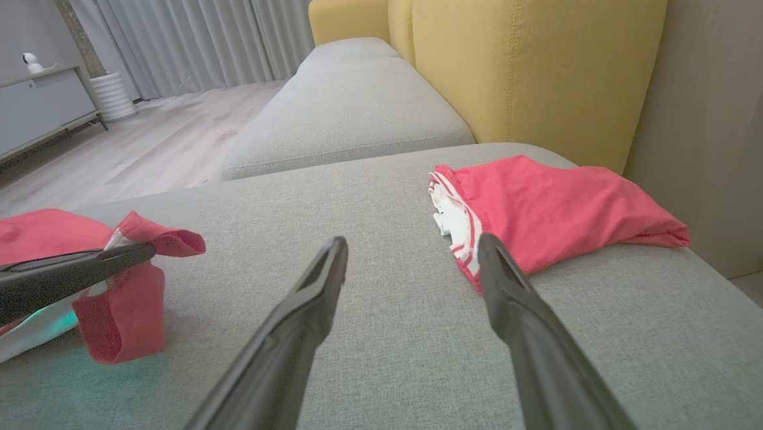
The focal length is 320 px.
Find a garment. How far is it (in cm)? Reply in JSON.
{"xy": [557, 212], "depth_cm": 29.6}
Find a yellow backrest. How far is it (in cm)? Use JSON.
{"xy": [530, 41], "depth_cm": 53.2}
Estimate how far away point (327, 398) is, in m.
0.20
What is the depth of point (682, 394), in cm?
19.0
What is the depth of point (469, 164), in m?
0.45
